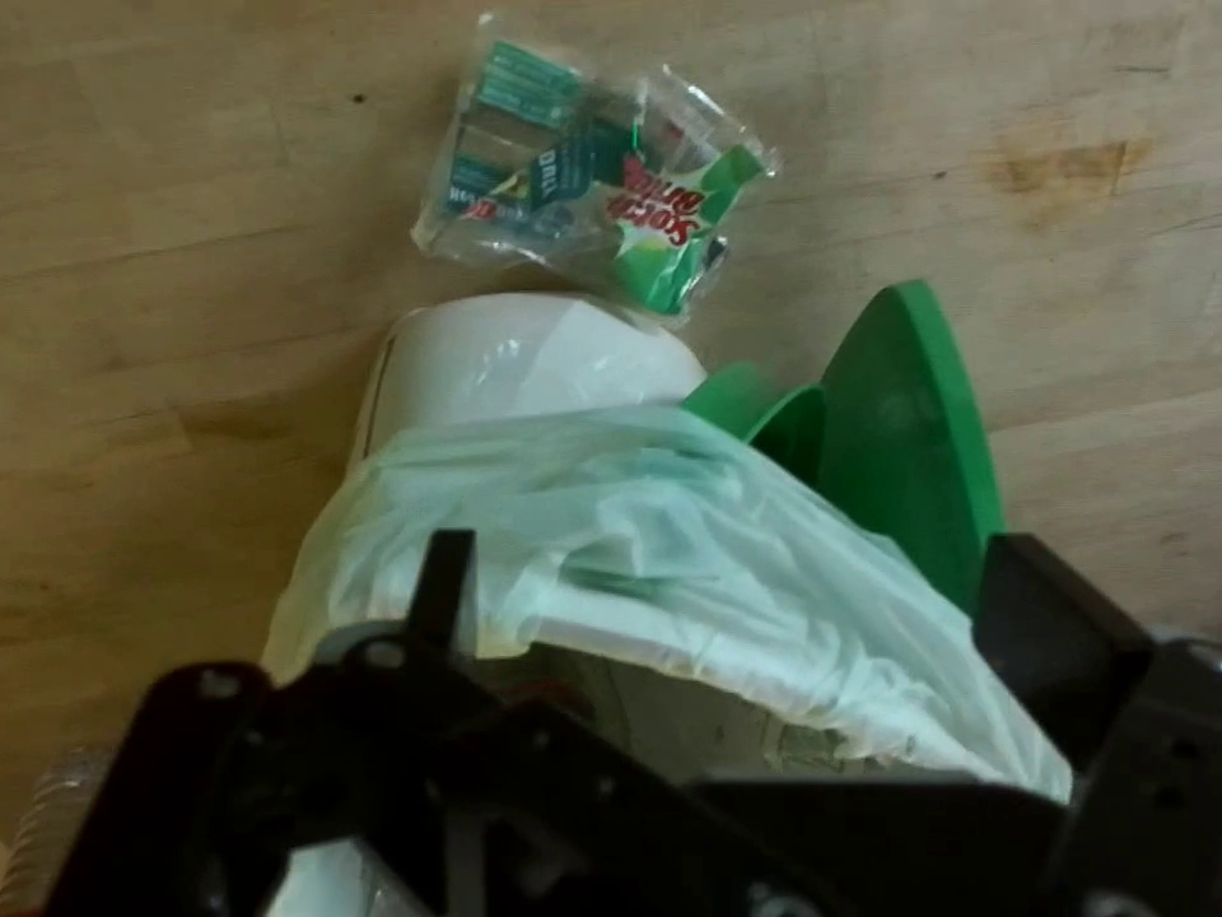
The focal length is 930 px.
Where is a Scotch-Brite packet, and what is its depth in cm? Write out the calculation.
Location: (598, 163)
Edge pixels: (448, 131), (725, 213)
Size in pixels = √((725 − 448)² + (213 − 131)²) = 289 px
True size ≈ 11.1 cm
Depth = focal length × true size ÷ size in pixels = 930 × 11.1 ÷ 289 = 35.7 cm
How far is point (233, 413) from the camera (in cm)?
40.4
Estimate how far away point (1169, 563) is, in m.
0.531
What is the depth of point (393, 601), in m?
0.201
